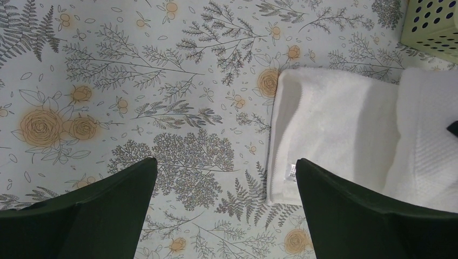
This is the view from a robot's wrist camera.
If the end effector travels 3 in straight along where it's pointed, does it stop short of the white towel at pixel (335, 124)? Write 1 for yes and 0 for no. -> 1
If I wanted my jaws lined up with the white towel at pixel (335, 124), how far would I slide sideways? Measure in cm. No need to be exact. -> Right 16 cm
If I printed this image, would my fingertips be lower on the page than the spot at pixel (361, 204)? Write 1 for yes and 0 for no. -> 0
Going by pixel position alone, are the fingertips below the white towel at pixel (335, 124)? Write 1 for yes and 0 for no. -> 1
